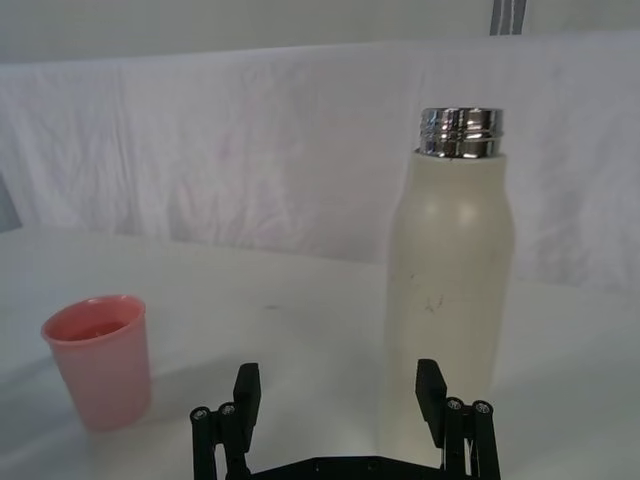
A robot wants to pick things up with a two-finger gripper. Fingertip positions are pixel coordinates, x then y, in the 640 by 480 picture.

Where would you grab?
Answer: [[33, 372], [164, 331]]

